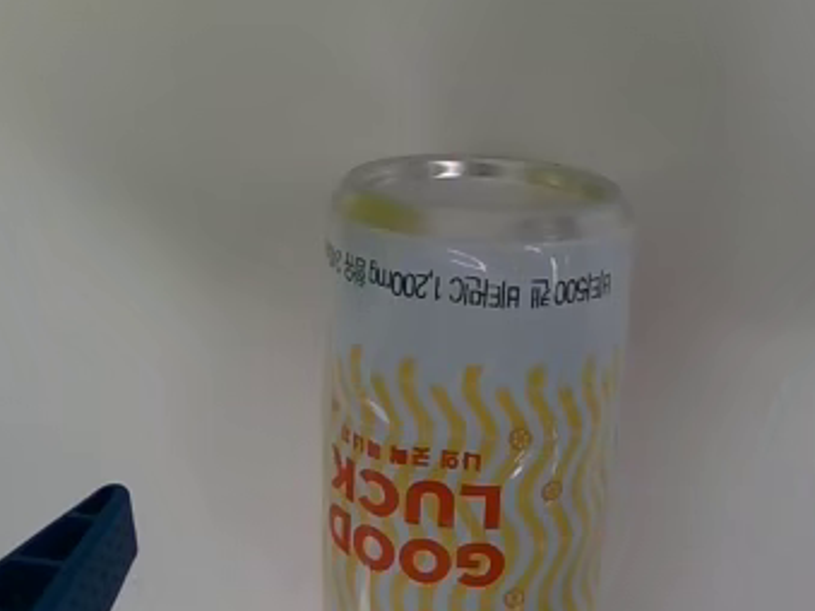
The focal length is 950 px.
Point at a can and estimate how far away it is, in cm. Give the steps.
Position in the image: (457, 590)
Opposite edges: (326, 538), (600, 541)
Size in the image = sqrt((600 - 326)^2 + (541 - 538)^2) = 274 px
Actual size: about 4.7 cm
Distance from the camera = focal length * actual size / size in the image = 950 * 4.7 / 274 = 16.3 cm
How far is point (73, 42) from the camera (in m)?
0.203
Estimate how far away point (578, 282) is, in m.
0.143
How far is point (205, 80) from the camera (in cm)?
19.7
